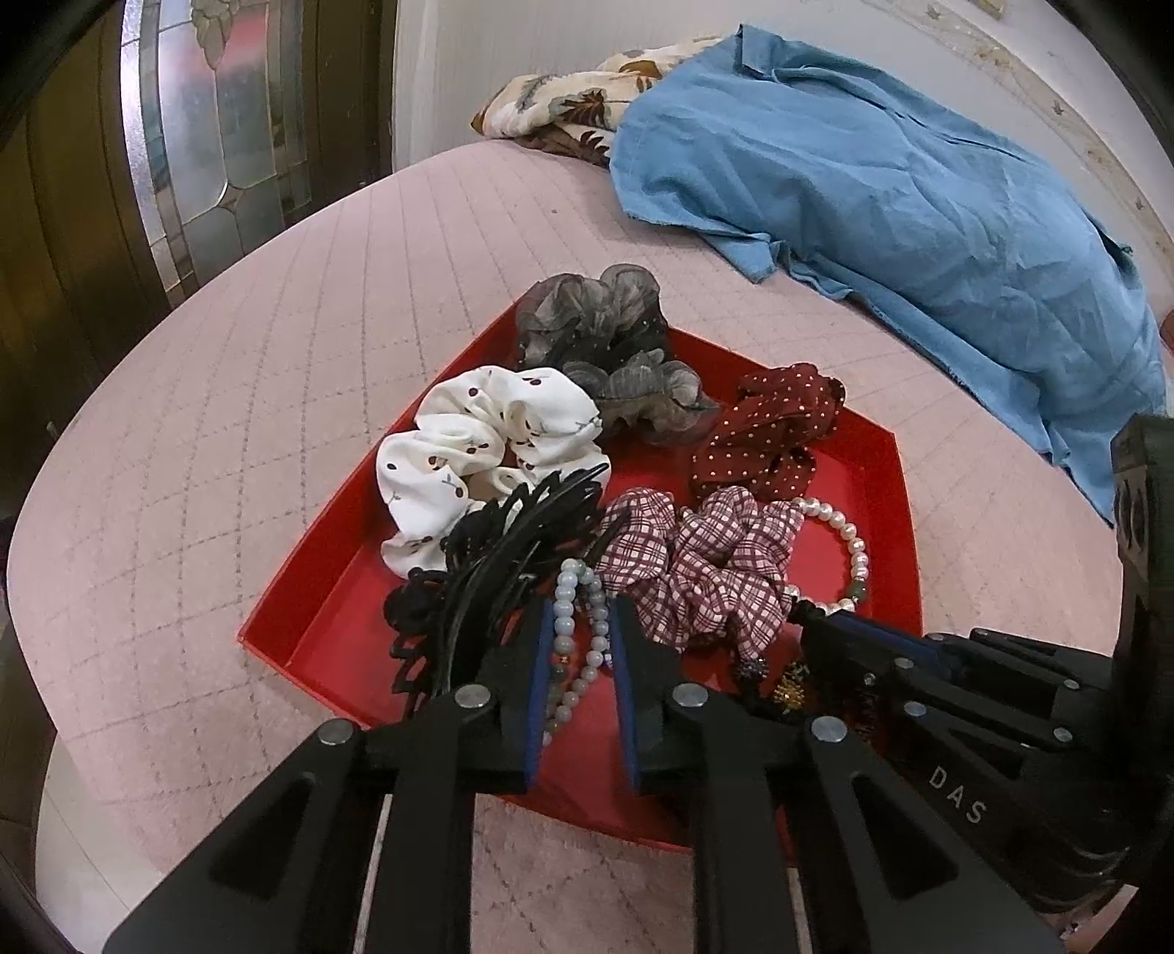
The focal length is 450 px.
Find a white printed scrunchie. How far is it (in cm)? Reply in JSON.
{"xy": [438, 472], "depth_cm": 14.4}
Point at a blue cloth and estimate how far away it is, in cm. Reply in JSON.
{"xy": [808, 164], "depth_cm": 35.7}
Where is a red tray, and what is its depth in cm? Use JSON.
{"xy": [320, 627], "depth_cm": 14.0}
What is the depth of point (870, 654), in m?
0.122
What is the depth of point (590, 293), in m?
0.199
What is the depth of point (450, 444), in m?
0.152
